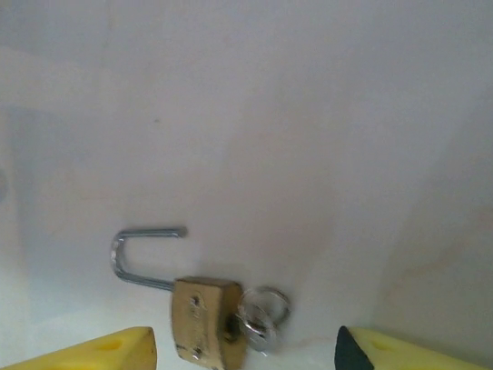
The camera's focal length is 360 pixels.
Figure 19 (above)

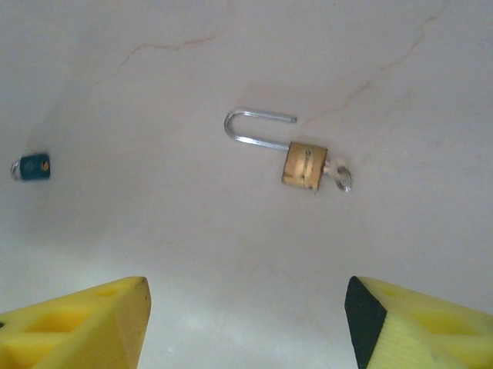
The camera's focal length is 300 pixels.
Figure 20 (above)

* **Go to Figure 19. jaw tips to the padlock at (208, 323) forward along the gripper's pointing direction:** 2.0 centimetres.
